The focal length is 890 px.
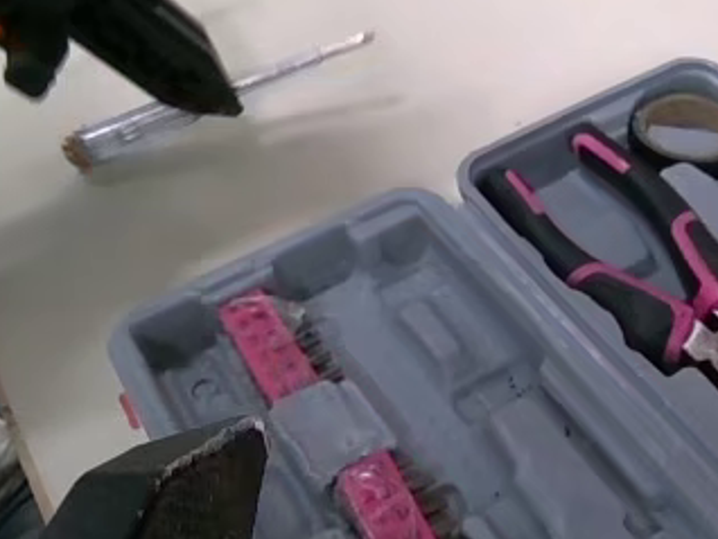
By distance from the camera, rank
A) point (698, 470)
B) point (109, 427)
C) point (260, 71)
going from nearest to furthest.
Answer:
point (698, 470), point (109, 427), point (260, 71)

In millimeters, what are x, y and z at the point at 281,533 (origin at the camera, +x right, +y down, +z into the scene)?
(-23, 74, 248)

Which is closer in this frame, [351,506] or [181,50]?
[351,506]

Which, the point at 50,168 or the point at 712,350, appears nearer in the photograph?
the point at 712,350

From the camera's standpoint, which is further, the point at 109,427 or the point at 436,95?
the point at 436,95

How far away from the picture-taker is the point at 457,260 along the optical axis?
30.1cm

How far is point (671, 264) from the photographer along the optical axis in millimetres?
289

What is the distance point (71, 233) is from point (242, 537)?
288 mm

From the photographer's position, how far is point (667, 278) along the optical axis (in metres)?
0.287

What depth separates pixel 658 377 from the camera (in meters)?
0.254

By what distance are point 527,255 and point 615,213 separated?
1.72 inches

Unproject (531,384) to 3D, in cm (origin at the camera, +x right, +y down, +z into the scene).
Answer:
(5.2, 3.5, 26.7)

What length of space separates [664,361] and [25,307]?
22.6cm

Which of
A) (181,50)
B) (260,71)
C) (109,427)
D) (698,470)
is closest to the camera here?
(698,470)

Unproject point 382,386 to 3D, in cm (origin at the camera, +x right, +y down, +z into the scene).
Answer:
(0.7, 3.7, 27.7)

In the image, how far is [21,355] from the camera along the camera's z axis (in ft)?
1.064

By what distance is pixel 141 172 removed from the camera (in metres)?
0.380

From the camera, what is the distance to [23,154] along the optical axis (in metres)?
0.400

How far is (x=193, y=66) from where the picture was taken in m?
0.357

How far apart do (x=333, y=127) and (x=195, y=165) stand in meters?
0.058

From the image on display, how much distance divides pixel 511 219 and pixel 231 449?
8.99 inches

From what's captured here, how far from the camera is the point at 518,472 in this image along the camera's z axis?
244 millimetres

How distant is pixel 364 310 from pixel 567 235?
75 millimetres
